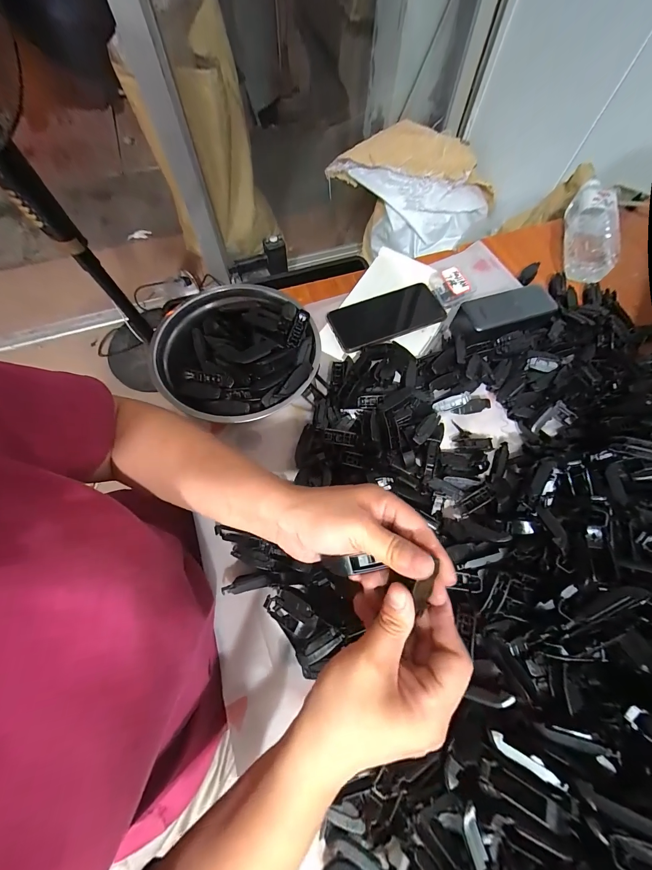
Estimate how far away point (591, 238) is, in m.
0.485
